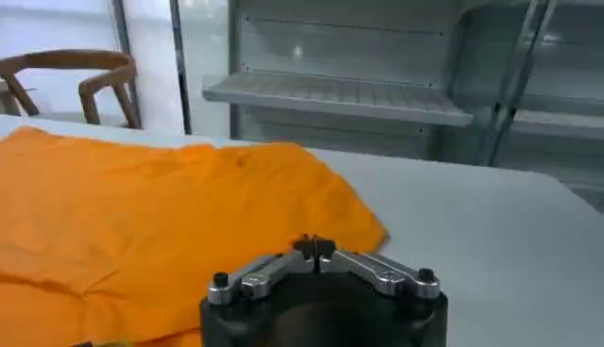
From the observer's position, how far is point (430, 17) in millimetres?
1186

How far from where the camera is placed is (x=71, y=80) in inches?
70.31

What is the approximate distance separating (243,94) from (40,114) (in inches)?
46.07

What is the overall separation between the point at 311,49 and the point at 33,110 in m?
1.351

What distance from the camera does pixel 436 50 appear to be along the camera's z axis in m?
1.235

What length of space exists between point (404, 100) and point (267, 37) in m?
0.634

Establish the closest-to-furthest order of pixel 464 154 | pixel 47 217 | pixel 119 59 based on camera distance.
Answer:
1. pixel 47 217
2. pixel 464 154
3. pixel 119 59

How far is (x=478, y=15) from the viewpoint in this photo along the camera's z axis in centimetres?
104.1

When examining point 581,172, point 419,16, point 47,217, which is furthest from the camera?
point 581,172

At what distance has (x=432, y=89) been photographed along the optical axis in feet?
4.236

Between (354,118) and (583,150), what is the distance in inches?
37.53

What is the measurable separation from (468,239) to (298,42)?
1.177 m

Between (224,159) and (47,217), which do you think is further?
(224,159)

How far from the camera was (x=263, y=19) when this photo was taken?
4.187ft

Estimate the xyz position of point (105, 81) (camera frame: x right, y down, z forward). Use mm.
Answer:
(-795, -388, 1227)

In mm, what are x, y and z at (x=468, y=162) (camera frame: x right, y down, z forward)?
(532, -55, 1016)

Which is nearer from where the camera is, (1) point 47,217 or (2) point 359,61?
(1) point 47,217

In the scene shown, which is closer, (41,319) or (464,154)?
(41,319)

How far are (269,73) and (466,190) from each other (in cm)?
112.0

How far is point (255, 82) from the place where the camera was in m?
1.217

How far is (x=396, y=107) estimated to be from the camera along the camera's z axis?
1019mm

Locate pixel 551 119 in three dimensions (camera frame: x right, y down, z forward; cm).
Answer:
(80.5, -19.7, 101.2)

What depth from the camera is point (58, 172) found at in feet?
1.285
